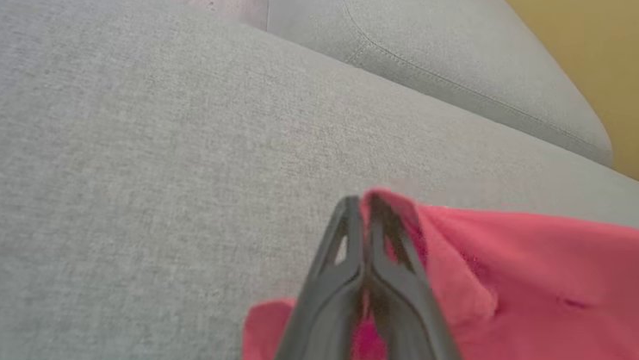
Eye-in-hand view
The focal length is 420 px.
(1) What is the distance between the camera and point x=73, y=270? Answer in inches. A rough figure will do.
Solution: Close to 5 inches.
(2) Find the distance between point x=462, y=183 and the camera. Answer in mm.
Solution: That's 266 millimeters.
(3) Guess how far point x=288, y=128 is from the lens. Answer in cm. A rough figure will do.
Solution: 23 centimeters from the camera.
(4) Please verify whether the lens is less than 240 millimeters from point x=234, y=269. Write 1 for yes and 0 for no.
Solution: 1
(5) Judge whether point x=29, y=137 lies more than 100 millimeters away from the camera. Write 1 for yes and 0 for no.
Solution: 1
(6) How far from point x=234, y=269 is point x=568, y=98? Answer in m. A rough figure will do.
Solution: Roughly 0.70 meters in a straight line.
